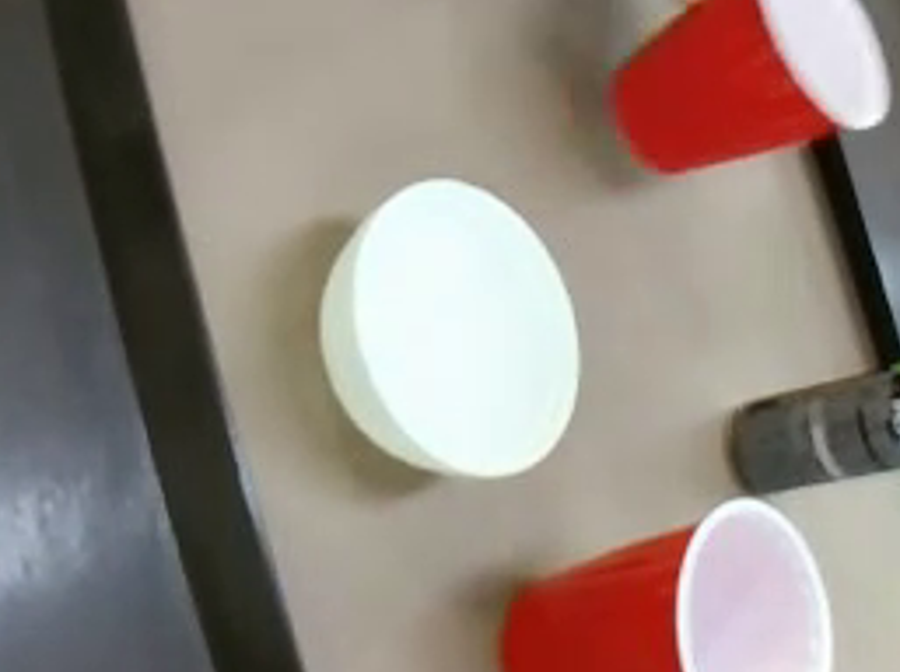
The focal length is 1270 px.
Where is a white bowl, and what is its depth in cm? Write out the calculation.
Pixel: (453, 337)
Endpoints: (448, 180), (448, 474)
Span in pixels = 474 − 180 = 294 px
Actual span ≈ 11.0 cm
Depth = focal length × actual span / span in pixels = 1270 × 11.0 / 294 = 47.5 cm
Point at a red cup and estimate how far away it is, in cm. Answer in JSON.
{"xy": [772, 64], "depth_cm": 54.2}
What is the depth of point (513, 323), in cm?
48.3
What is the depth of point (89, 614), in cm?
37.6
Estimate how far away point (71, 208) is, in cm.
40.7
